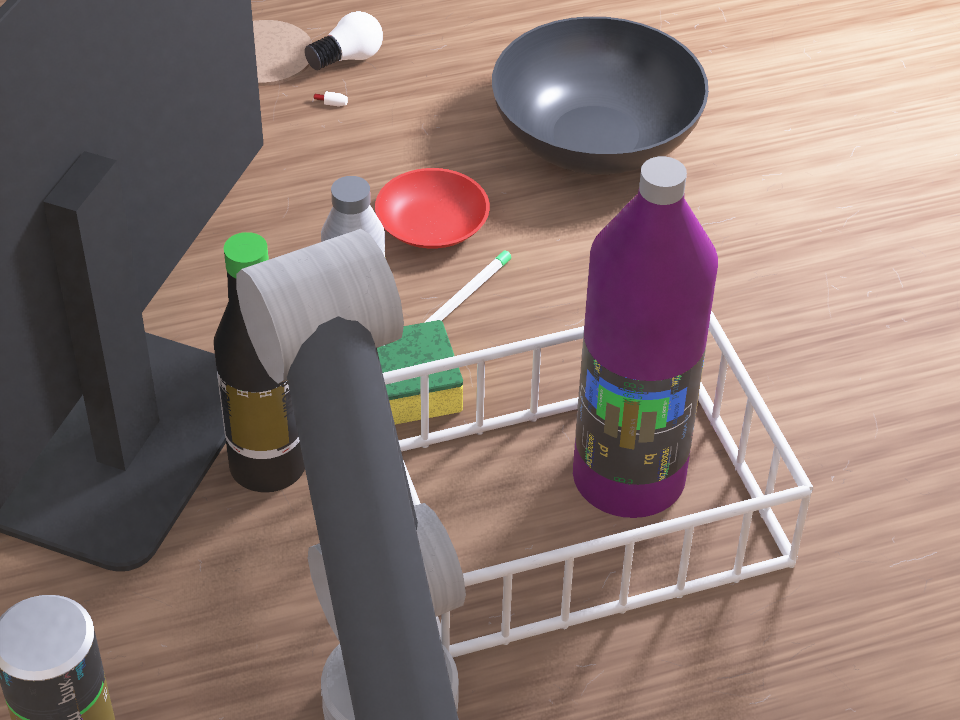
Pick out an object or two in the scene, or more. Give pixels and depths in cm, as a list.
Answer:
- bulb [346,41]: 178.5 cm
- plug [332,99]: 176.4 cm

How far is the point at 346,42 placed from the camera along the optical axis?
1785 mm

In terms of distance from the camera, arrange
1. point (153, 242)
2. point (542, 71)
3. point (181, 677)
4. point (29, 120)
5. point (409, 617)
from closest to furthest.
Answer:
point (409, 617) < point (29, 120) < point (181, 677) < point (153, 242) < point (542, 71)

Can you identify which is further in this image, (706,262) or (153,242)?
(153,242)

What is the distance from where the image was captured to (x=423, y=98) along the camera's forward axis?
1782 millimetres

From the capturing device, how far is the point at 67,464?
146.3 cm

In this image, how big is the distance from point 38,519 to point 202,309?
25.1 centimetres

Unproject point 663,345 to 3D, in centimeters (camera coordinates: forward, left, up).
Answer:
(130.9, -12.6, 1.0)

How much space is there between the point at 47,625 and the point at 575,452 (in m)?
0.429

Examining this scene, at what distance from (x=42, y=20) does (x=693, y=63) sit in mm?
708

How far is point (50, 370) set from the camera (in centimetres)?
135.1

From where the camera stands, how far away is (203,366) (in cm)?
153.4

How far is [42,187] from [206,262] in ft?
1.218

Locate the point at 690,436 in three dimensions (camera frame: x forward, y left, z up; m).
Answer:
(1.417, -0.156, -0.057)

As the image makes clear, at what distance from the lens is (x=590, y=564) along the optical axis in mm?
1418

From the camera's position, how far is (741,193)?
1.699 meters

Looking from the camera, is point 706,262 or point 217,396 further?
point 217,396

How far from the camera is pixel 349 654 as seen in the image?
1.043m
